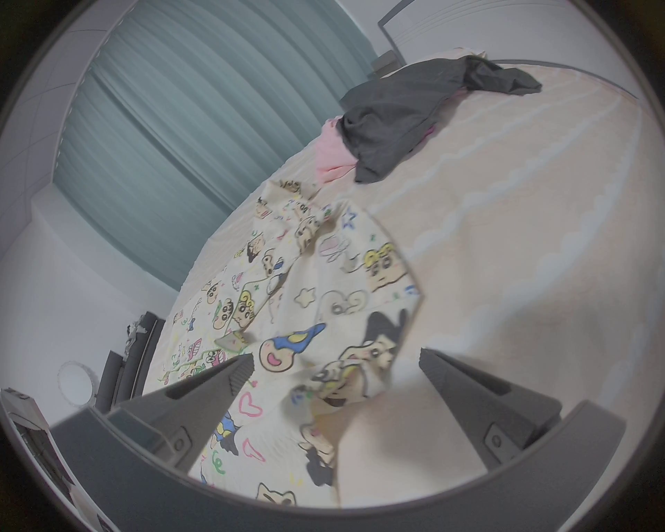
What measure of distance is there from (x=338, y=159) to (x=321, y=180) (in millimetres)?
53

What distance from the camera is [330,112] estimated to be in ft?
3.627

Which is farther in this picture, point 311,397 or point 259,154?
point 259,154

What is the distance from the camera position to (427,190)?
0.161 m

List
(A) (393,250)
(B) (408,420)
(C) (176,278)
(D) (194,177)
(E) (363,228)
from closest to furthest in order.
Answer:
1. (B) (408,420)
2. (A) (393,250)
3. (E) (363,228)
4. (D) (194,177)
5. (C) (176,278)

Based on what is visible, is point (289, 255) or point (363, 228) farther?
point (289, 255)

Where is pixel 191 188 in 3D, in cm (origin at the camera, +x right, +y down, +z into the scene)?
(-124.2, -68.7, 125.8)

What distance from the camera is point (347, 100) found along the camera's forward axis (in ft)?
0.913

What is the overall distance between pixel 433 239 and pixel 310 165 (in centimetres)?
50.8

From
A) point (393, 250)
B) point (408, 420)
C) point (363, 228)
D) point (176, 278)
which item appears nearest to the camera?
point (408, 420)

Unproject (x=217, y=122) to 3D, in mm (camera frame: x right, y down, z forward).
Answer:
(-869, -1088, 985)

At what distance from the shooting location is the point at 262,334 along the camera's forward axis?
0.171 metres

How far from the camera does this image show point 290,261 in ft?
0.675

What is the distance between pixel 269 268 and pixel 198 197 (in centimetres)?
168.9

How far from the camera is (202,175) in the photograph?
121.9cm

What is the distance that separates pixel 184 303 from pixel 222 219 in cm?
119.2

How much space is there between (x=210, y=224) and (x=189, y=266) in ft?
2.376

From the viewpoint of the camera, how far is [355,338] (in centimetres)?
10.3

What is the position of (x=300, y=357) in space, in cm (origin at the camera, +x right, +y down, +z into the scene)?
(-2.1, 6.1, 11.1)

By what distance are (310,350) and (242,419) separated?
3.53 inches

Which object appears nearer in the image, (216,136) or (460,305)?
(460,305)

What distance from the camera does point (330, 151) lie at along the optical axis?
1.017 ft

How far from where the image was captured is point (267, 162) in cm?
127.9
